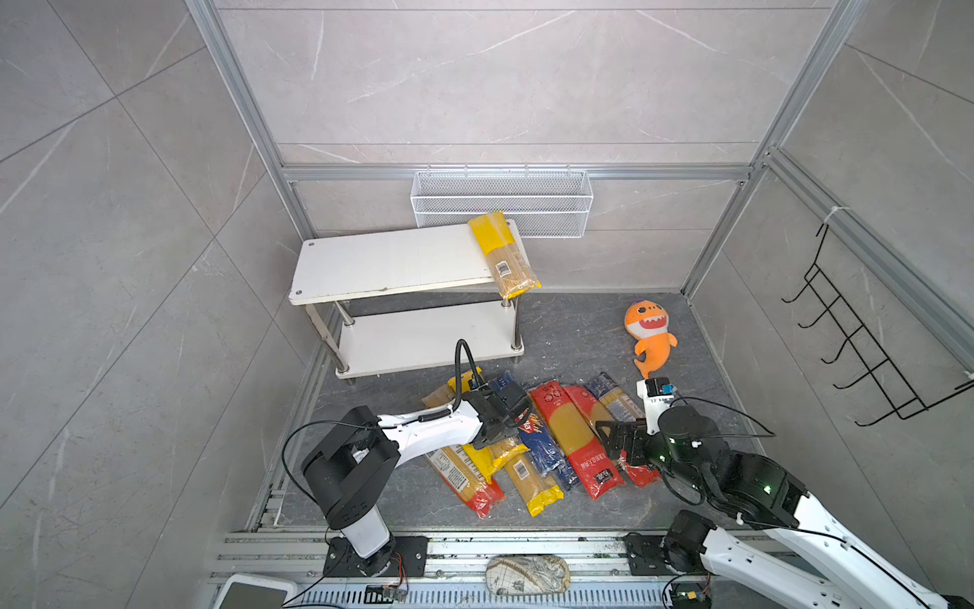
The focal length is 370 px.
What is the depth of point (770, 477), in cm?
47.3
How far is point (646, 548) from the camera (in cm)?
75.4
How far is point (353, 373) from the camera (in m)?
0.960
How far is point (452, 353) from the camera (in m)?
0.697
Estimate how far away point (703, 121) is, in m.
0.864
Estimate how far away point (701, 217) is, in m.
1.056
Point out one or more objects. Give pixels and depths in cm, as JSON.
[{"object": "yellow spaghetti bag with barcode", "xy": [512, 275], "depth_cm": 73.0}, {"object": "white two-tier shelf", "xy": [402, 302], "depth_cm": 121.0}, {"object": "orange shark plush toy", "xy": [647, 321], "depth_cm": 104.6}, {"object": "red yellow spaghetti bag", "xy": [595, 467], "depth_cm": 80.7}, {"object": "white wire mesh basket", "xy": [559, 210], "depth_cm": 89.9}, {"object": "long yellow spaghetti bag", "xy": [538, 491], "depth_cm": 80.8}]
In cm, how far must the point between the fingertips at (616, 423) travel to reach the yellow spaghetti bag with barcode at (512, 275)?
34.9
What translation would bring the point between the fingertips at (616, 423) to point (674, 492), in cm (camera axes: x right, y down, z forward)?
5.9, 8.4, -10.8
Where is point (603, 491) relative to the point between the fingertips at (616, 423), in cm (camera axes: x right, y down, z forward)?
-0.3, 16.4, 7.2
